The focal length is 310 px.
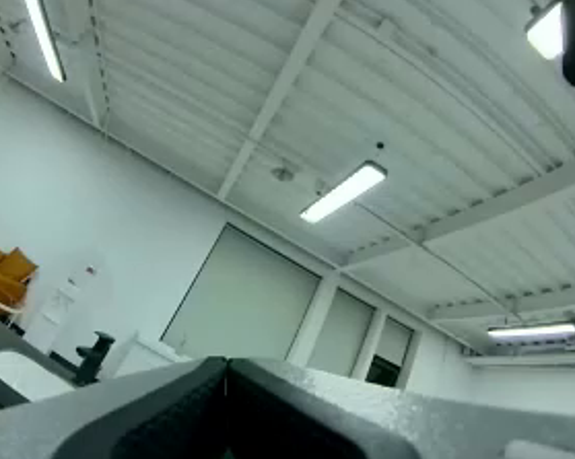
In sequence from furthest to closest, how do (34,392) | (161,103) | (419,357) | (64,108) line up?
1. (419,357)
2. (64,108)
3. (161,103)
4. (34,392)

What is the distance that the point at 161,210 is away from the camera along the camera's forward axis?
3838mm

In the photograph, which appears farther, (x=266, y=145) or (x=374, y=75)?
(x=266, y=145)

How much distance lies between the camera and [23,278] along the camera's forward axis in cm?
277.9

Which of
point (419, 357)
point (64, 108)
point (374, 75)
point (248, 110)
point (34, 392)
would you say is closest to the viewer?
point (34, 392)

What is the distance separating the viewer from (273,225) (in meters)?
4.217

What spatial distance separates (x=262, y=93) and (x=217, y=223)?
2128 mm

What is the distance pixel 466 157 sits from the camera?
7.433 feet

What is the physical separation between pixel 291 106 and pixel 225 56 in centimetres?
67.0

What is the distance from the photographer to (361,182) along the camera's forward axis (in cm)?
245.4

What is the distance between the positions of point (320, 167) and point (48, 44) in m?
2.959

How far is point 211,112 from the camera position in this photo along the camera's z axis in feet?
9.414

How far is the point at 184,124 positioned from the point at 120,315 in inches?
93.97

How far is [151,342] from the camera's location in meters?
2.946

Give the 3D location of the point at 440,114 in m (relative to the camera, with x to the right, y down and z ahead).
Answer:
(1.075, -0.775, 2.036)

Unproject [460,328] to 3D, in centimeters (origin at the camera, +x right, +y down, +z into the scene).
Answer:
(293.3, 165.7, 500.5)

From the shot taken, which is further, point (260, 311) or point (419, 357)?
point (419, 357)

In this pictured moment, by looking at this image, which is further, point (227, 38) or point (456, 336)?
point (456, 336)

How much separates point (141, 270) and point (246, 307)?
4.746 ft

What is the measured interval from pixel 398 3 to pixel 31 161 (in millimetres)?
4423

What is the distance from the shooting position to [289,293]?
4.365m

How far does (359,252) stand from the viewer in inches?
165.47

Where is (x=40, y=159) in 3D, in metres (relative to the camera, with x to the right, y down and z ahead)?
(-3.280, -0.927, 3.287)
